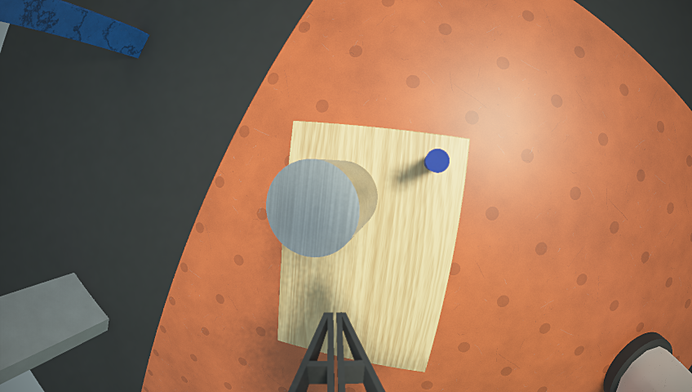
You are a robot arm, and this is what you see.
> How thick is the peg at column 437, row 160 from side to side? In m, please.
0.010 metres.
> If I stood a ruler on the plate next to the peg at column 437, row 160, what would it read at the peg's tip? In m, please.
0.060 metres.
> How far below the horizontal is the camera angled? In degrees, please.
76°.
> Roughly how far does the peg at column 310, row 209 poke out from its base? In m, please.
0.058 metres.
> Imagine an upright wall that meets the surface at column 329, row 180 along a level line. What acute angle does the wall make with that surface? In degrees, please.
90°.
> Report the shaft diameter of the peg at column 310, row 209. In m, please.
0.045 metres.
